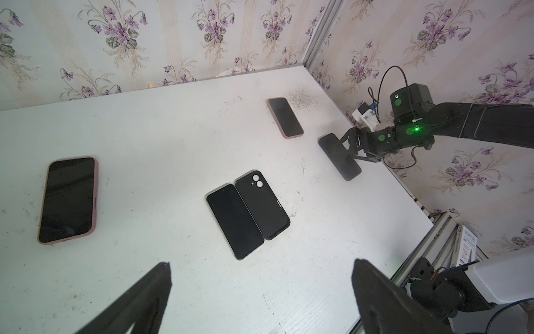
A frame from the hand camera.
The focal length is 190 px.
in the frame, does the phone seen at column 69, row 202 sit left or right of the black rectangle seen at column 243, row 235?
Answer:
left
What horizontal direction, left or right, takes the pink case seen at column 95, row 183 to the black rectangle seen at column 243, row 235 in this picture?
Answer:
right
As seen in the frame, should the black rectangle seen at column 243, row 235 be carried up or down to reach the pink case seen at column 95, row 183?
Answer:
up
If the camera-carrying gripper advances 57 centimeters, do the fingertips stop short of the point even with the black rectangle seen at column 243, row 235? Answer yes or no.
Answer:
no
If the gripper moves 30 centimeters forward, will its fingertips overshoot the phone seen at column 69, row 202? Answer yes or no.
Answer:
yes
